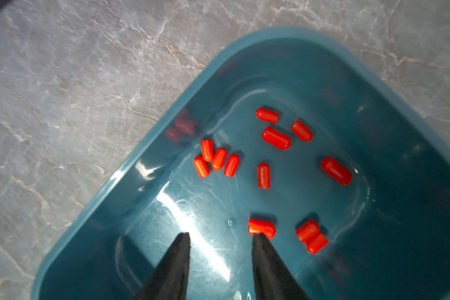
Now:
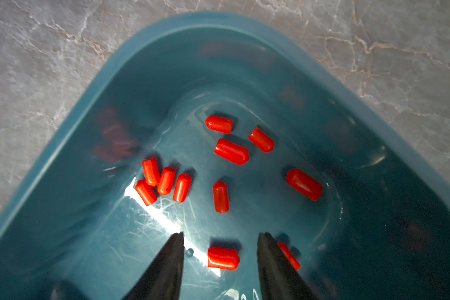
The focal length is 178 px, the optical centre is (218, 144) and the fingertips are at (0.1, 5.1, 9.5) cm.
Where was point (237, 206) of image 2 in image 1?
[276, 185]
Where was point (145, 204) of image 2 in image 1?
[200, 176]
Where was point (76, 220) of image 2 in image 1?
[143, 186]
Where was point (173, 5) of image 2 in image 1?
[235, 17]
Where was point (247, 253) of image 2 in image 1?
[282, 226]
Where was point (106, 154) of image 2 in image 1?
[175, 135]
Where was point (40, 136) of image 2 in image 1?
[117, 115]
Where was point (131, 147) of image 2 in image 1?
[194, 129]
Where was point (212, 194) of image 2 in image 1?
[256, 172]
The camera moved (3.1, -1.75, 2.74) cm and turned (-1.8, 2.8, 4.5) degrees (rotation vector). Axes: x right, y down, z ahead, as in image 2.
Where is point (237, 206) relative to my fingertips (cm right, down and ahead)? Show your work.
In image 1: (276, 185)
Lens distortion: small
With the camera's turn undone = (276, 185) rotated by (1.8, -2.8, -4.5) degrees = (269, 174)
Parallax in x = 269 - 237 = 32 px
Pixels from centre = 269 - 218 = 51 px
Depth = (focal length * move right - pixels from centre * move ahead) / parallax = (178 * 3.1 - 51 * 2.74) / 32 = (551.8 - 139.74) / 32 = 412.06 / 32 = 12.9 cm
Right of the camera ≈ 1.4 cm
Down from the camera ≈ 4.2 cm
From the fingertips = (right, down, depth) - fingertips = (1.4, 4.2, 12.9) - (0.1, 5.1, 9.5) = (1.3, -0.9, 3.4) cm
Would closing now pinch that exact spot? no
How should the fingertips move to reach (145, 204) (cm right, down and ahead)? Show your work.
In image 1: (200, 176)
Lens distortion: small
With the camera's turn undone = (200, 176) rotated by (1.8, -2.8, -4.5) degrees = (194, 172)
Parallax in x = 194 - 145 = 49 px
Pixels from centre = 194 - 218 = -24 px
Depth = (focal length * move right - pixels from centre * move ahead) / parallax = (178 * 3.1 - (-24) * 2.74) / 49 = (551.8 - (-65.76)) / 49 = 617.56 / 49 = 12.6 cm
Right of the camera ≈ -5.1 cm
Down from the camera ≈ 4.0 cm
From the fingertips = (right, down, depth) - fingertips = (-5.1, 4.0, 12.6) - (0.1, 5.1, 9.5) = (-5.2, -1.1, 3.1) cm
Would closing now pinch that exact spot? no
